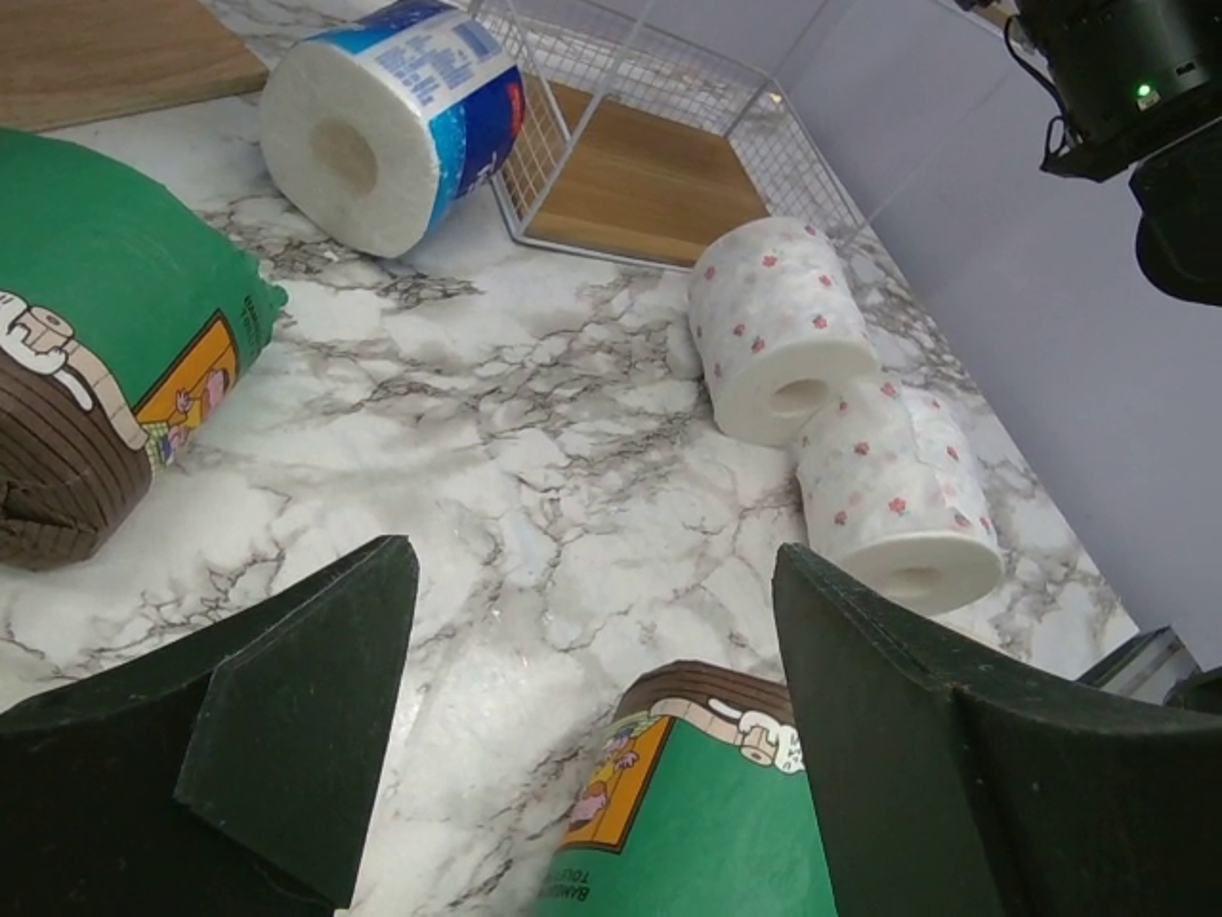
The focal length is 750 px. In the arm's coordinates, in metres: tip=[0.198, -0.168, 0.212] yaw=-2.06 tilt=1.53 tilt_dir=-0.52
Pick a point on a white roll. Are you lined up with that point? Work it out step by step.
White roll: at (778, 325)
Where the gripper would land if lowered straight down: (343, 789)
Offset right in the image ≈ 0.183 m
Offset up in the image ≈ 0.271 m
Image right, in the arm's axes = (cos(yaw), sin(yaw)) = (cos(-2.06), sin(-2.06)) = (-0.470, -0.883)
Image up, in the arm's axes = (-sin(yaw), cos(yaw)) = (0.883, -0.470)
Move = offset right × image right + offset up × image up = 0.183 × (-0.470, -0.883) + 0.271 × (0.883, -0.470) = (0.153, -0.289) m
New position = tip + move = (0.198, -0.168) + (0.153, -0.289) = (0.351, -0.457) m
Distance to move = √(0.153² + (-0.289)²) = 0.327 m
Lined up (within 0.02 m)? 0.327 ≥ 0.02, so no
